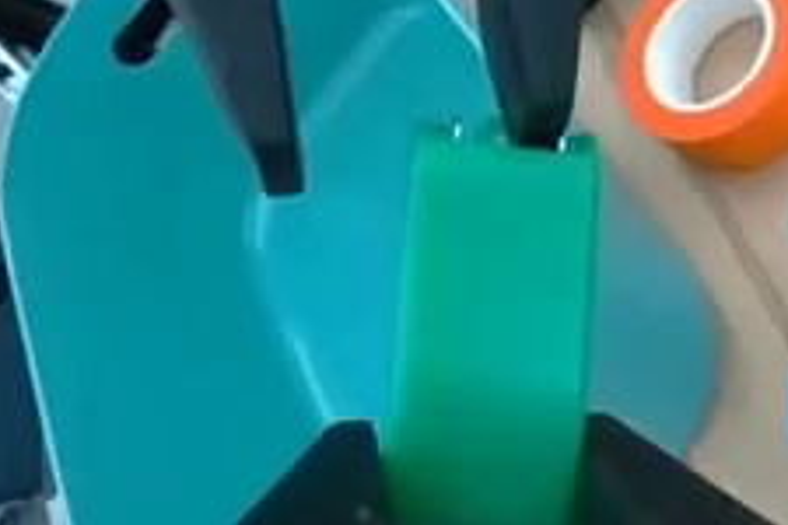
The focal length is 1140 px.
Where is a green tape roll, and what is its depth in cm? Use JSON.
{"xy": [502, 222], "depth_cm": 10.0}
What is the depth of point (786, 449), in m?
0.313
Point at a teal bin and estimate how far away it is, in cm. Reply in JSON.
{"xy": [204, 295], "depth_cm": 46.9}
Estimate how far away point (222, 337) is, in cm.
45.9
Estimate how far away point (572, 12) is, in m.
0.100
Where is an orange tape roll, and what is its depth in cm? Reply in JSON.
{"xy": [737, 127], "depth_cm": 32.5}
